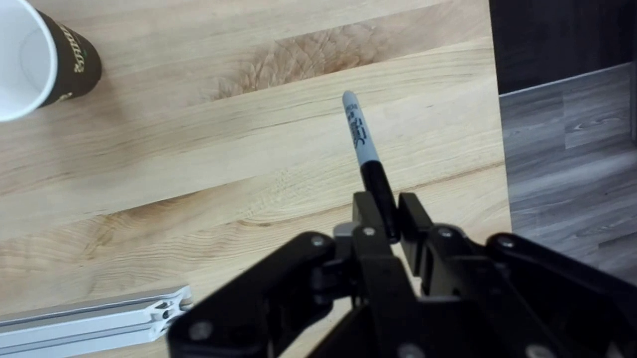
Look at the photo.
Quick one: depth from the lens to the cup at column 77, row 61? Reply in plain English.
Seen from the camera, the cup at column 77, row 61 lies at a depth of 28.7 cm.
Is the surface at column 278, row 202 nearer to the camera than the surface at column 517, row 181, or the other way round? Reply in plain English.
Between the surface at column 517, row 181 and the surface at column 278, row 202, the one more in the foreground is the surface at column 278, row 202.
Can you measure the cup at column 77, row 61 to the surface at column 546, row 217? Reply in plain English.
The 3D distance between the cup at column 77, row 61 and the surface at column 546, row 217 comes to 169.3 cm.
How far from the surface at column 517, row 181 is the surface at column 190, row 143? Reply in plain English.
A straight line from the surface at column 190, row 143 to the surface at column 517, row 181 would be 143.2 cm long.
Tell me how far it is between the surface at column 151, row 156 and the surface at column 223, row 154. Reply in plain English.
The distance separating the surface at column 151, row 156 and the surface at column 223, row 154 is roughly 7.0 cm.
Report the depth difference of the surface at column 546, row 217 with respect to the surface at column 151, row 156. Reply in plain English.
The distance from the camera to the surface at column 546, row 217 exceeds that to the surface at column 151, row 156 by 115.5 cm.
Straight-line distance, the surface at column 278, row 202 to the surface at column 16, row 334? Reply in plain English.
The direct distance between the surface at column 278, row 202 and the surface at column 16, row 334 works out to 28.8 cm.
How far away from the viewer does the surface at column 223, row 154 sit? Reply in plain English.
The surface at column 223, row 154 sits 37.9 cm from the camera.
